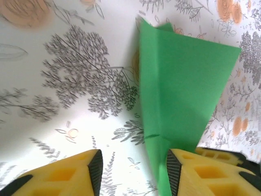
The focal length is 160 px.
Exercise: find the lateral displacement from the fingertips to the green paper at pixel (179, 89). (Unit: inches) Right 1.7 inches.
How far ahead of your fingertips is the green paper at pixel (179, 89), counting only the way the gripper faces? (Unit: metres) Roughly 0.066 metres.
